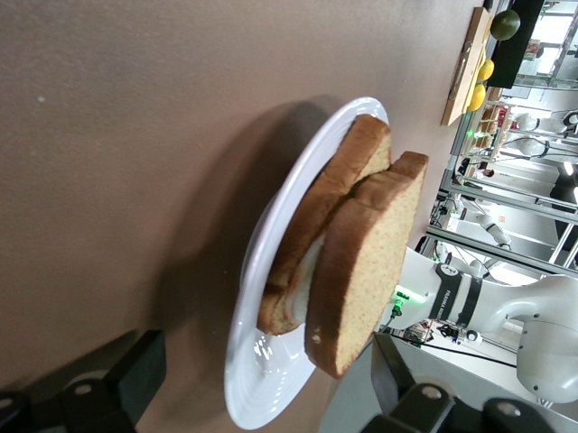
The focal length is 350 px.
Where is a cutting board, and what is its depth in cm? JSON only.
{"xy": [472, 54], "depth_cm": 77.2}
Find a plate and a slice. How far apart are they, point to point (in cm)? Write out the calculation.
Plate: at (267, 367), depth ≈ 22.4 cm
Slice: at (359, 262), depth ≈ 16.7 cm
Difference across the image ≈ 8.9 cm
Depth difference = 22.4 - 16.7 = 5.7 cm
Distance = √(difference across the image² + depth difference²) = √(8.9² + 5.7²) = 10.6 cm
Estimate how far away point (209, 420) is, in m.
0.23
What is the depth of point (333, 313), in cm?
16.7
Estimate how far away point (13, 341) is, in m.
0.10
